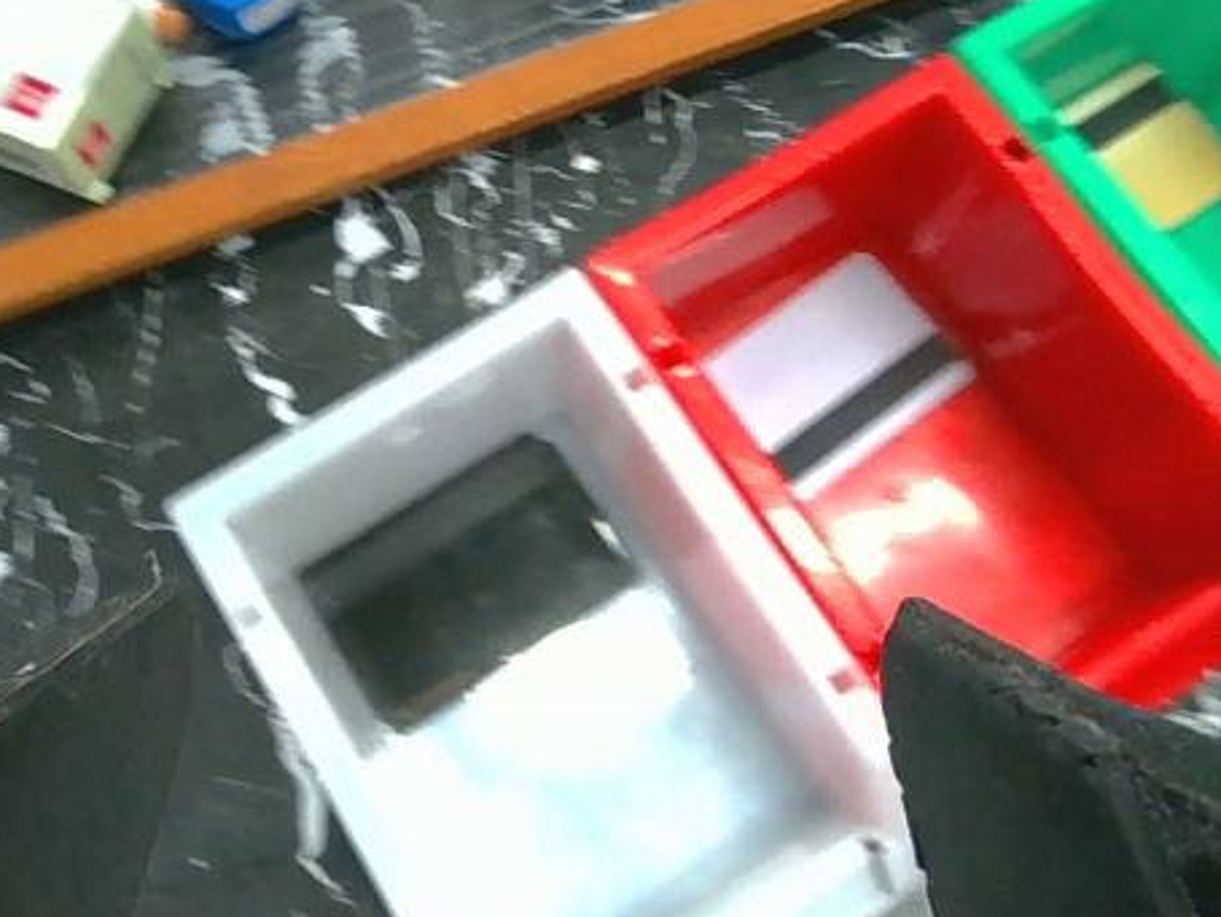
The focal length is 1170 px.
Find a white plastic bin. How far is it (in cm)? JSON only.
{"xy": [611, 789], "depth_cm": 34.1}
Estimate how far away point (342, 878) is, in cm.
33.6
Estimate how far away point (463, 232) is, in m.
0.388
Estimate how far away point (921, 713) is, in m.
0.133
